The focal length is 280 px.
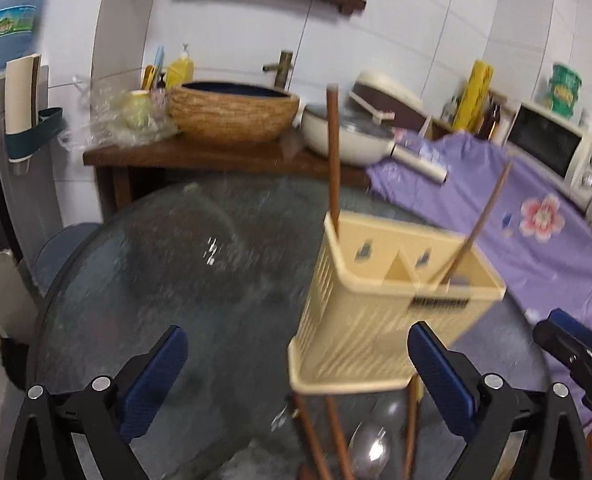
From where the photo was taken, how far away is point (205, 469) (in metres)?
0.154

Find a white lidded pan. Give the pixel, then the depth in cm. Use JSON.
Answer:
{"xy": [353, 138], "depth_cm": 67.8}

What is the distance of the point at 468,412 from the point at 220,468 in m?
0.203

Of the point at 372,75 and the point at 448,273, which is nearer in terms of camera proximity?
the point at 448,273

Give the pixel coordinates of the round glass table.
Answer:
(174,268)

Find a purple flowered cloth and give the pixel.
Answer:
(537, 237)

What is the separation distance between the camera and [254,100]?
59.6 centimetres

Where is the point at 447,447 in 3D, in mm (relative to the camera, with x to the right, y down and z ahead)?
(161, 219, 195)

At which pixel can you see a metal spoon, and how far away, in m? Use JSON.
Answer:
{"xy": [371, 443], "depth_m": 0.187}

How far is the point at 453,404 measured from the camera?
6.5cm

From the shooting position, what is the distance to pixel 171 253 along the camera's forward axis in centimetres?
34.5

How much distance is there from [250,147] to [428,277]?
608mm

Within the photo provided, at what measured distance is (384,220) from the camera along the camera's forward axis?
559 mm

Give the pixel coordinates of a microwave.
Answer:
(555, 147)

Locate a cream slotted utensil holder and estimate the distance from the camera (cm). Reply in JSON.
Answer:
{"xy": [385, 304], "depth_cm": 15.2}

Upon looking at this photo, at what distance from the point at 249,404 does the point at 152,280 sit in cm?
18.8

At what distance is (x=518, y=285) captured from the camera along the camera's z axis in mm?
546

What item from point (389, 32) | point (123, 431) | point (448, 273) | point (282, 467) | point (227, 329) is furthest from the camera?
point (389, 32)

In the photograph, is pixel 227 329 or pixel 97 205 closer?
pixel 227 329

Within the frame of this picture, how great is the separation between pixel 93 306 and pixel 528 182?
44.08 inches

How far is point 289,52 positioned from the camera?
797 mm

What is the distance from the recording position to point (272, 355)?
0.263 m

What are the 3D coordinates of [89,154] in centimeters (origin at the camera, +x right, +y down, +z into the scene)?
(-53.5, -22.4, 53.7)
